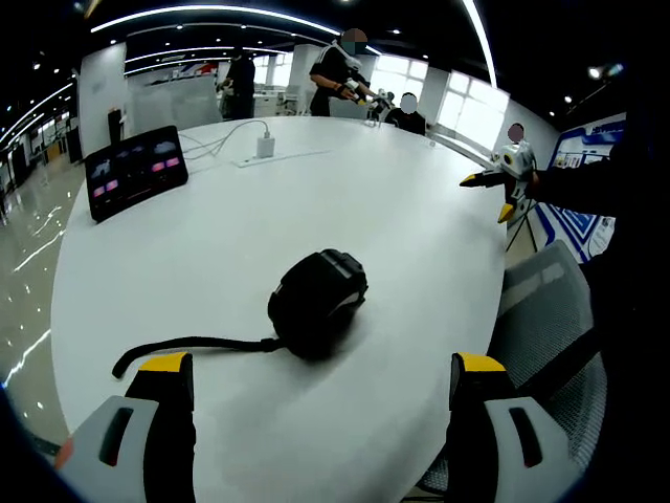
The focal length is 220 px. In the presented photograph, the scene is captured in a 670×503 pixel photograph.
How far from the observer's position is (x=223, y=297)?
0.22 meters

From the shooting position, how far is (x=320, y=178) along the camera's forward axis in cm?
48.6

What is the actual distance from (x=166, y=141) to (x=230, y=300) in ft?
1.29

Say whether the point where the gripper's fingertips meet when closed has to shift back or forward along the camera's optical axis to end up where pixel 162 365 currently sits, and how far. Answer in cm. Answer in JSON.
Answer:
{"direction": "back", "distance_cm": 4.3}

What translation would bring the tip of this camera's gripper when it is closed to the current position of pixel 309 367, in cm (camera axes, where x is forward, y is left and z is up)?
(6.9, 2.2, -4.4)

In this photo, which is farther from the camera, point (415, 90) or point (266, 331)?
point (415, 90)

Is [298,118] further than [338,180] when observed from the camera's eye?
Yes

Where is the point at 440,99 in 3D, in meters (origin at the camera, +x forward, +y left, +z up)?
(3.807, -2.642, 3.732)

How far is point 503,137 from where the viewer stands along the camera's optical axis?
325.8cm

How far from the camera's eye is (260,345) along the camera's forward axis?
184mm

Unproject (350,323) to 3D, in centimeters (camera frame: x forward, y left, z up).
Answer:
(23.1, -2.2, -7.3)

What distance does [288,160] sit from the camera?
1.762 ft

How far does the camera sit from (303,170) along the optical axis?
19.82 inches

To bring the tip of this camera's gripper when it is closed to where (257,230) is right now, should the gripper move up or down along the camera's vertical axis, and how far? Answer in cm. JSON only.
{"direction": "up", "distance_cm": 9.6}

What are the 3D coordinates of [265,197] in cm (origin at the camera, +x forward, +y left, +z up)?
(38.2, 11.7, 10.5)

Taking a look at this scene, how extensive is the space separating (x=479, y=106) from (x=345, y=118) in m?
4.50

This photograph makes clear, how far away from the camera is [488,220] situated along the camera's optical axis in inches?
21.99

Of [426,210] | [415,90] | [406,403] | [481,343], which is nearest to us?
[406,403]

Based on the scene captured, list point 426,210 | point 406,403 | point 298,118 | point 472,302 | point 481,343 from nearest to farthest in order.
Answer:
point 406,403 → point 481,343 → point 472,302 → point 426,210 → point 298,118

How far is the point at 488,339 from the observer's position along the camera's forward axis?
245mm

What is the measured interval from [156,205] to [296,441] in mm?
422

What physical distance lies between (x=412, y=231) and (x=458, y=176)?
2.369 feet

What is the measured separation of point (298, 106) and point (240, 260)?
225.53 inches

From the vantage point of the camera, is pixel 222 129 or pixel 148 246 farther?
pixel 222 129

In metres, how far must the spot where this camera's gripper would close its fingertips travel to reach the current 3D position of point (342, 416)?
0.09

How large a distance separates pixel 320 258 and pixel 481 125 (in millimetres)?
5685

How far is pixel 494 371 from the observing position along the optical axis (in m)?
0.07
